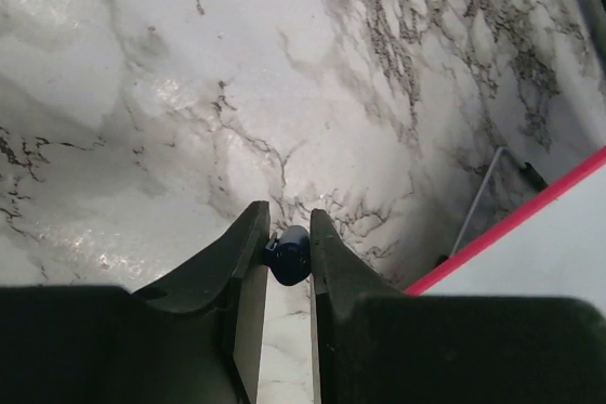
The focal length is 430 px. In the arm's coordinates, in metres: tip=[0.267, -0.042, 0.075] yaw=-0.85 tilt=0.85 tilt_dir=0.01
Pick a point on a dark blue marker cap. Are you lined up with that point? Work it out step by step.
Dark blue marker cap: pixel (289, 256)
Spot straight below the gripper: (209, 177)
Gap right in the picture ~ -0.015 m (measured in the arm's xy plane; from this camera angle, the point appears right of the landing spot)
Gap up in the picture ~ 0.000 m
Picture right, in the arm's axes = (cos(yaw), sin(yaw)) = (cos(-0.85), sin(-0.85)) = (0.660, -0.751)
Picture up, in the arm's axes = (-sin(yaw), cos(yaw)) = (0.751, 0.660)
Move = gap right * picture right + gap up * picture up = -0.015 * (0.660, -0.751) + 0.000 * (0.751, 0.660) = (-0.010, 0.011) m
Goal = tip + move = (0.267, -0.042) + (-0.010, 0.011) = (0.257, -0.031) m
Length of the move = sqrt((-0.010)**2 + 0.011**2) = 0.015 m
Lined up (within 0.02 m)? 0.015 < 0.02, so yes
